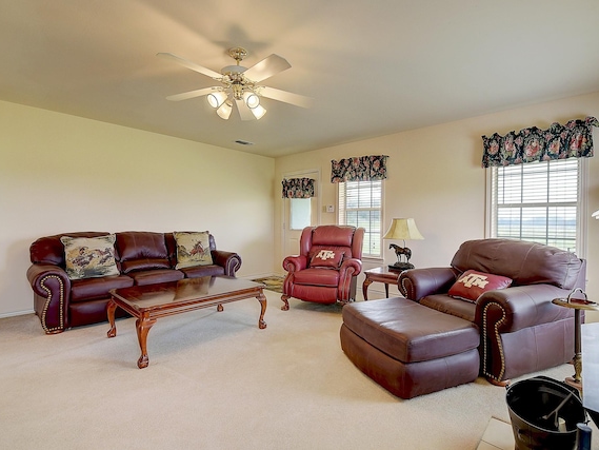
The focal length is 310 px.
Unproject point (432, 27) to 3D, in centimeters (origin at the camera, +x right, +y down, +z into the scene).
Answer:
(88, -130, 201)

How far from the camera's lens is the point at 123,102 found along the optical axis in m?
3.52

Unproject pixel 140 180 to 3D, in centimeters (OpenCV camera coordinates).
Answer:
(-237, -66, 470)

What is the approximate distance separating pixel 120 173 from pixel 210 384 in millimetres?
3539

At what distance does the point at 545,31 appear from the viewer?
78.9 inches

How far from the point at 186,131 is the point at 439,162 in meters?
3.62

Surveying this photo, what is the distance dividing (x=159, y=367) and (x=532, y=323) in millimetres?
2770

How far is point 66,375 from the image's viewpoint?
2.33 m

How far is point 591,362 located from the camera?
1228 mm

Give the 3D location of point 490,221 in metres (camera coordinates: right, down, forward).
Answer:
(2.28, -0.04, 3.61)

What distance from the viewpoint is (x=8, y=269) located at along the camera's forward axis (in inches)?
147

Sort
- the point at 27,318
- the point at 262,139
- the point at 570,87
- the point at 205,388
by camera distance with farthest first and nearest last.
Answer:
the point at 262,139 → the point at 27,318 → the point at 570,87 → the point at 205,388

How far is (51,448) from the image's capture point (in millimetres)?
1601

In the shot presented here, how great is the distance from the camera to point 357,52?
7.69ft

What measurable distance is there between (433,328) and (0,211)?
4675 millimetres

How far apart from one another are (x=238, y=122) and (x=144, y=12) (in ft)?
7.35

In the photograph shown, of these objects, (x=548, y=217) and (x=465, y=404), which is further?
(x=548, y=217)

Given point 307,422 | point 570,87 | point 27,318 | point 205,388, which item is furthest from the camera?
point 27,318

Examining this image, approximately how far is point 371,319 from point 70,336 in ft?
9.49

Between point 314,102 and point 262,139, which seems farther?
point 262,139

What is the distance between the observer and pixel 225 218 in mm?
5714

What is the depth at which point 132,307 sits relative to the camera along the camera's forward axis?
2.59 m

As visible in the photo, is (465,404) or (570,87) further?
(570,87)
